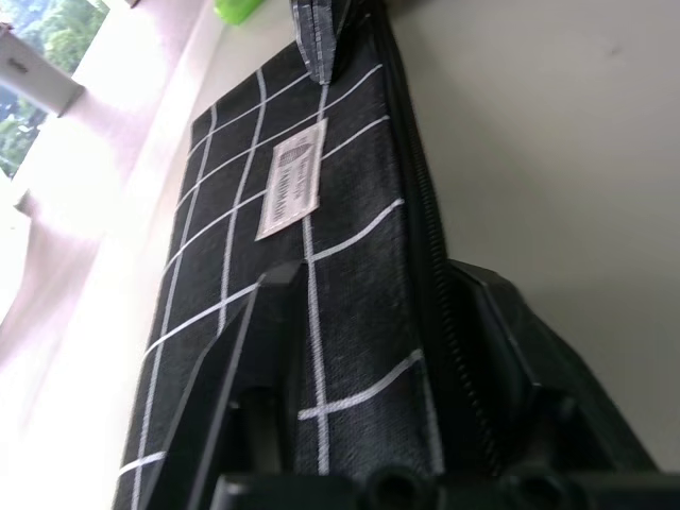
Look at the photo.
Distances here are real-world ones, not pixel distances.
If I drew a straight line from point column 54, row 356 to point column 403, row 456, how long would it be?
0.242 metres
What's the distance to point column 54, row 356 from the camera position?
0.243 metres
Which one is less deep in the scene, point column 431, row 78 or point column 329, row 409?
point column 329, row 409
Which object, point column 378, row 371 or point column 187, row 292, has more distance to the camera?
point column 187, row 292
From the camera, how far is point column 398, row 228?
0.108 metres
